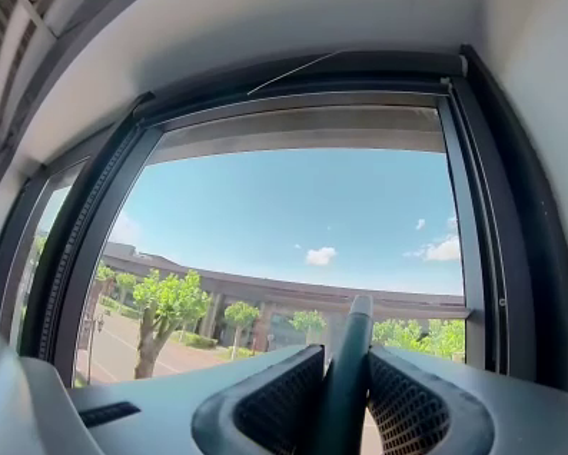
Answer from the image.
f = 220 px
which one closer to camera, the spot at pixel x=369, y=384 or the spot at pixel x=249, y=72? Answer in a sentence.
It's the spot at pixel x=369, y=384.
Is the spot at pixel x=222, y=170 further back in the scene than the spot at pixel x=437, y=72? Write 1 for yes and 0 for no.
1
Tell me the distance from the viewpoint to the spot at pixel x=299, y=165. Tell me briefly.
Roughly 40.3 cm from the viewpoint.
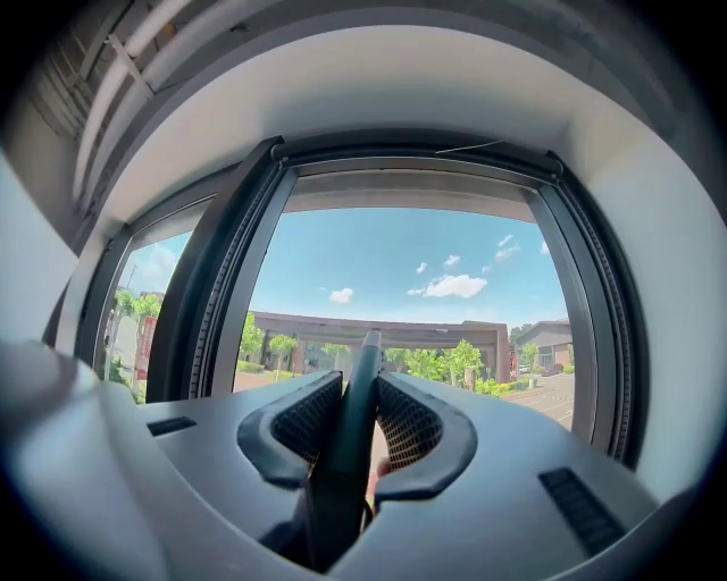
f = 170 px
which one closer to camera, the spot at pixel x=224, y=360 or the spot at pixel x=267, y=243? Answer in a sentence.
It's the spot at pixel x=224, y=360.
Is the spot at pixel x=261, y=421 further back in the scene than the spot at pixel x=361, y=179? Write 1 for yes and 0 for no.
0
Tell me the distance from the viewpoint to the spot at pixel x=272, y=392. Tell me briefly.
Roughly 6.7 cm from the viewpoint.
